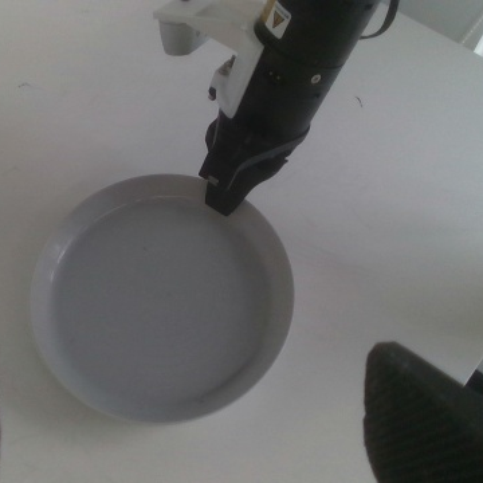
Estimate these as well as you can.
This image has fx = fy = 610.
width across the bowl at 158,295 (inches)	7.5
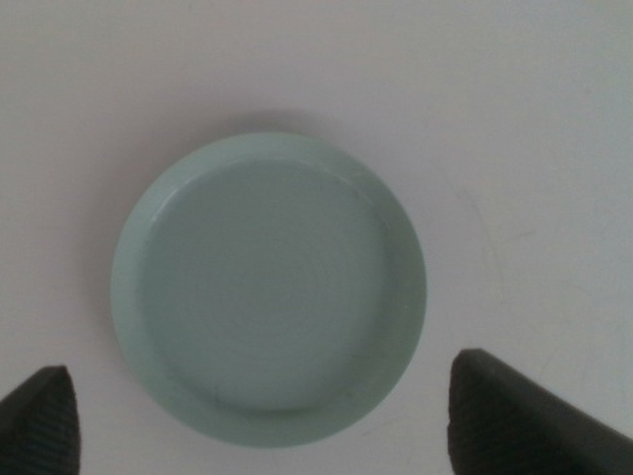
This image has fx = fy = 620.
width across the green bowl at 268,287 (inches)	7.4
